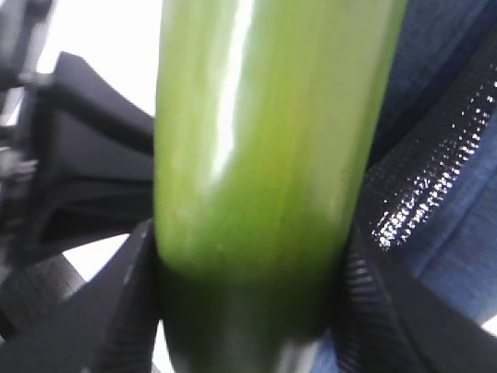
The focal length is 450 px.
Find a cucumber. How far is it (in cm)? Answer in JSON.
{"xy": [279, 35], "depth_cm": 7.5}
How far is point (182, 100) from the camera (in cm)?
8.5
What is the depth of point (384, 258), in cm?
9.4
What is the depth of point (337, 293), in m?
0.107
